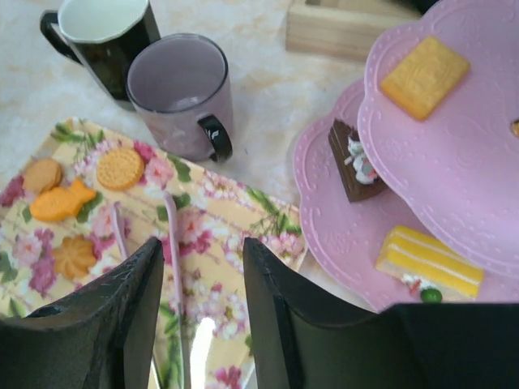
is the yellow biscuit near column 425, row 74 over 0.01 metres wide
yes
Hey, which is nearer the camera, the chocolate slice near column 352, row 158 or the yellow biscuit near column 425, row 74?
the yellow biscuit
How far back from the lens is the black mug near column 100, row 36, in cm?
around 28.8 centimetres
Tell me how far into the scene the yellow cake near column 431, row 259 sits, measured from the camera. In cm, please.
around 25.4 centimetres
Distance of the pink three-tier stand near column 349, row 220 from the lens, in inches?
around 11.9 inches
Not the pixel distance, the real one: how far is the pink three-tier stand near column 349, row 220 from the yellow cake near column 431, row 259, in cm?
around 6.9 centimetres
